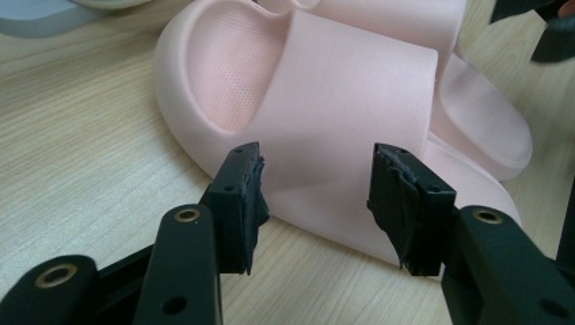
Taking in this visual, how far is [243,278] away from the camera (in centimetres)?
14.8

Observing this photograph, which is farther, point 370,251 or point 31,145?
point 370,251

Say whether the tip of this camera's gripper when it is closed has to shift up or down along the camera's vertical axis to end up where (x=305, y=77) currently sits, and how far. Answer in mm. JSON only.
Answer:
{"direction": "up", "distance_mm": 45}

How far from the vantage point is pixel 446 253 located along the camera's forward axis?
7.6 cm

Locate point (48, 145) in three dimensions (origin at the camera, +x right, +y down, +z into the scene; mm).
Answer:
(-113, -8, 137)

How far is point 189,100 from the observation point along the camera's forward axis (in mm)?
145

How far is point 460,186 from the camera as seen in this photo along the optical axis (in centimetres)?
18.7

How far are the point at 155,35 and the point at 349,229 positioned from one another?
6.43 inches

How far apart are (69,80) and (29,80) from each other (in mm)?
16

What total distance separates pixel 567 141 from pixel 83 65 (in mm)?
460

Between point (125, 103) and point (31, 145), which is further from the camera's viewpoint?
point (125, 103)

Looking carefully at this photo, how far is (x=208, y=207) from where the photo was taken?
0.251 feet

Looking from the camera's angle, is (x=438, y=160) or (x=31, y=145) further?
(x=438, y=160)

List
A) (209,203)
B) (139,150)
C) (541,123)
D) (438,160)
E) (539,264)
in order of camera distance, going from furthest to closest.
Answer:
(541,123), (438,160), (139,150), (209,203), (539,264)

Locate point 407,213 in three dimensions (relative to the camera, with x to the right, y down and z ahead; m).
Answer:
(0.033, 0.014, 0.081)

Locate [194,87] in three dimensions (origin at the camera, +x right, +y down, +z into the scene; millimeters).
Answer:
(-48, -39, 150)

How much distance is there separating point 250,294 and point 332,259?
2.04 inches

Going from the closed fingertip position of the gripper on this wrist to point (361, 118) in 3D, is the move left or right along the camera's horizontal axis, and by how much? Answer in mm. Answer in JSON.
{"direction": "right", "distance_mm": 26}

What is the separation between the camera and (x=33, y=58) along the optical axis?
149 mm

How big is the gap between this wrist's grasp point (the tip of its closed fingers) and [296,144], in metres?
0.034

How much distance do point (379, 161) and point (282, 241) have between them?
0.084 metres

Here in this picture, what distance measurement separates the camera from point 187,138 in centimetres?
15.1

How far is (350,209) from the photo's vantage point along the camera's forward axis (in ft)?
0.504

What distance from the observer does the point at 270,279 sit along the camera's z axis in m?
0.153

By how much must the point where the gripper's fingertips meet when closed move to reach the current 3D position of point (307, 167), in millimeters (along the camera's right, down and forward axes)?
(0, 0, 35)

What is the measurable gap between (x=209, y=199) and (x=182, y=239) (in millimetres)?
14

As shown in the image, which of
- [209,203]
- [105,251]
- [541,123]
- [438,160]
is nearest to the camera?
[209,203]
